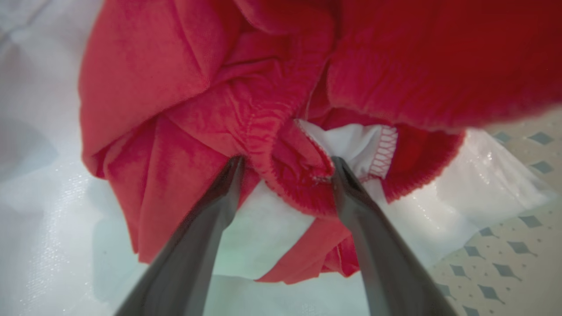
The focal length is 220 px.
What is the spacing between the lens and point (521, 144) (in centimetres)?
9.6

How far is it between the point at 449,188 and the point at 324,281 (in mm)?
99

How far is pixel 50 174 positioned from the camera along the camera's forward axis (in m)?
0.094

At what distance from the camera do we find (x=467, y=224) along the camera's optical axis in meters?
0.118

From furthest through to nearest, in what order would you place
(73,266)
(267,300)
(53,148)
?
(267,300), (73,266), (53,148)

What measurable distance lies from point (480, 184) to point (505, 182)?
11mm

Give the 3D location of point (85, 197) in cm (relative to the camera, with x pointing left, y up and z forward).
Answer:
(10.5, -2.5, 11.1)

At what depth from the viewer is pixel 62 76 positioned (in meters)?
0.079

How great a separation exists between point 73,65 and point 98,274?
0.369 ft

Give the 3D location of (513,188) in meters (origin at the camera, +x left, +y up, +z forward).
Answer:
(-0.117, -0.019, 0.104)

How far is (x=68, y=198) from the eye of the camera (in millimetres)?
106

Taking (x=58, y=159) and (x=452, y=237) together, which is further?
(x=452, y=237)

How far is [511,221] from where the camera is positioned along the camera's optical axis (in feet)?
0.338

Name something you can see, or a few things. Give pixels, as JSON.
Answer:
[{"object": "red clothing", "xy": [210, 87]}]

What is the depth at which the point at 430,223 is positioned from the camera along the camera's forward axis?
0.416ft

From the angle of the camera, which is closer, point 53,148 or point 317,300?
point 53,148

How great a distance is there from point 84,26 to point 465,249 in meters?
0.205

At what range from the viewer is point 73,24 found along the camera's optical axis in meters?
0.071
